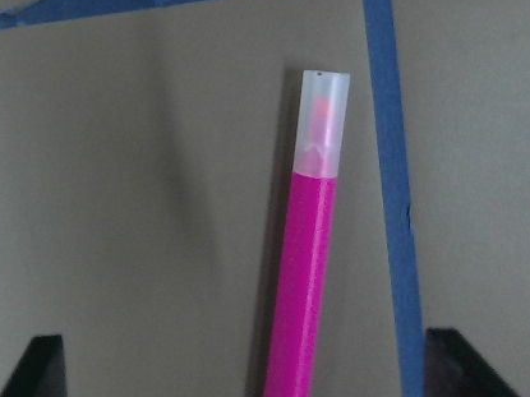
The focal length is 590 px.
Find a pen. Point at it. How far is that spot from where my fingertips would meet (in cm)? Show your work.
Where the fingertips would meet: pixel (241, 349), depth ~ 16.0 cm
Pen: pixel (323, 102), depth ~ 19.9 cm
Ahead = object depth - fingertip depth = 19.9 - 16.0 = 3.9 cm
Right of the fingertips ~ 3.0 cm
Down from the fingertips ~ -6.8 cm
Straight-line distance = sqrt(ahead**2 + right**2 + down**2) = sqrt(3.9**2 + 3.0**2 + (-6.8)**2) = 8.4 cm
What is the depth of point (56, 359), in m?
0.136
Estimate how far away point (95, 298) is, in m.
0.219
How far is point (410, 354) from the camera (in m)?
0.220
